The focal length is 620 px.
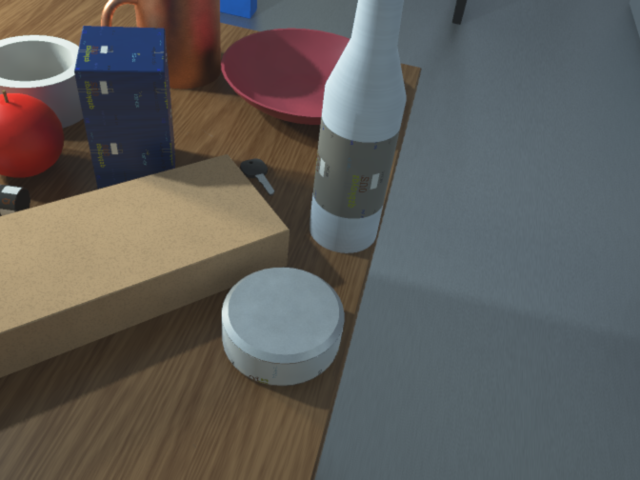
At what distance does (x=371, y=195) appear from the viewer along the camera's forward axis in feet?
1.593

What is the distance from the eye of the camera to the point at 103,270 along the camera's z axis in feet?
1.422

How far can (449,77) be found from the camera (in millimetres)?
2070

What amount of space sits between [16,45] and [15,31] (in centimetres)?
12.6

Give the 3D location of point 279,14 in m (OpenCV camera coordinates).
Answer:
(-0.146, -0.820, 2.267)

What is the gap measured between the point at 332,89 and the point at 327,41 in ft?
1.051

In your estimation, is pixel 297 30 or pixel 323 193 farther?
pixel 297 30

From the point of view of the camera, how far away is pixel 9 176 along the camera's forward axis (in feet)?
1.784

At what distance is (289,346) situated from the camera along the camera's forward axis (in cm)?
41.0

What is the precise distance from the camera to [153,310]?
0.454 metres

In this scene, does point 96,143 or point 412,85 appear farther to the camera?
point 412,85

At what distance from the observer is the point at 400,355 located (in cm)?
124.1

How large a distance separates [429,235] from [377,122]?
1.094 metres

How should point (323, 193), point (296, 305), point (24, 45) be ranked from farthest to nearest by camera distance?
point (24, 45) → point (323, 193) → point (296, 305)

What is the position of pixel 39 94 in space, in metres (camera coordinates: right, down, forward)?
(-0.253, -0.131, 0.577)

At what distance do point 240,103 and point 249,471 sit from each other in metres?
0.410

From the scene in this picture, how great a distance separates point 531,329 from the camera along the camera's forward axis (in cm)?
132.2
